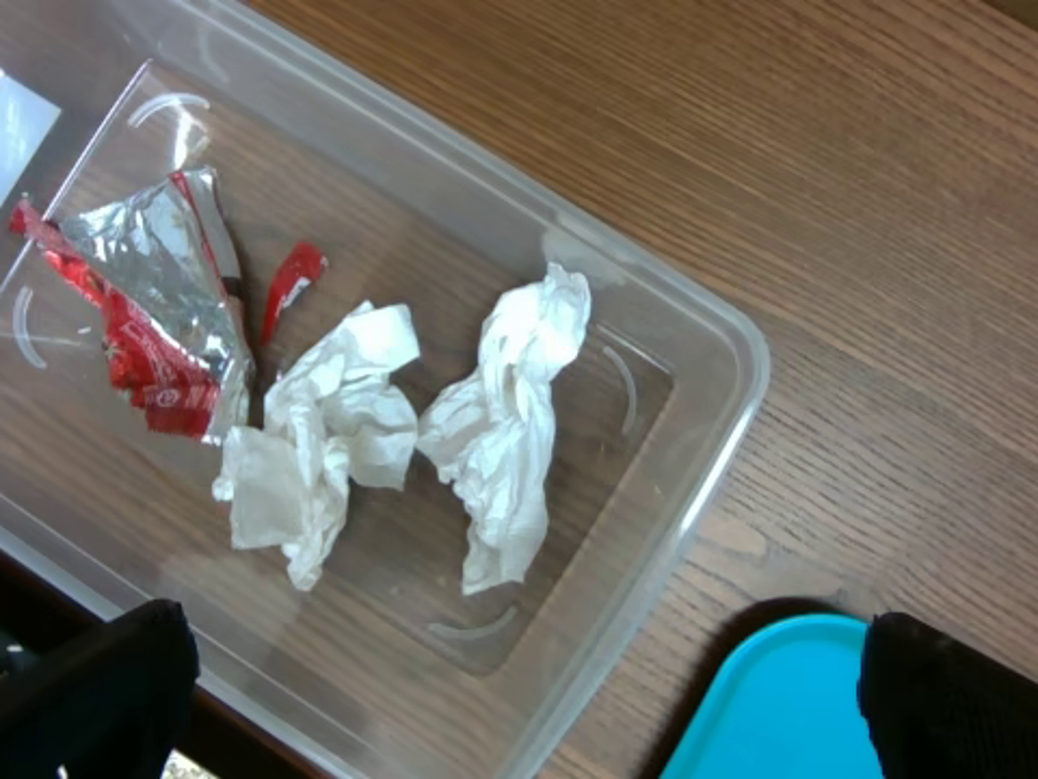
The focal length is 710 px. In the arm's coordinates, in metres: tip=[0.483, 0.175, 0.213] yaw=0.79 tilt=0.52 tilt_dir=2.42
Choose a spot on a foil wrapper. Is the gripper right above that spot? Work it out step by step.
Foil wrapper: pixel (141, 252)
Where the gripper would land: (543, 507)
Offset right in the picture ≈ -0.179 m
Offset up in the picture ≈ 0.108 m
Picture right, in the arm's axes = (cos(yaw), sin(yaw)) = (cos(0.79), sin(0.79)) = (0.704, 0.710)
Picture up, in the arm's axes = (-sin(yaw), cos(yaw)) = (-0.710, 0.704)
Move = offset right · picture right + offset up · picture up = -0.179 · (0.704, 0.710) + 0.108 · (-0.710, 0.704) = (-0.203, -0.051) m
New position = tip + move = (0.483, 0.175) + (-0.203, -0.051) = (0.280, 0.124) m
Distance to move = √((-0.203)² + (-0.051)²) = 0.209 m
Lined up (within 0.02 m)? 0.209 ≥ 0.02, so no
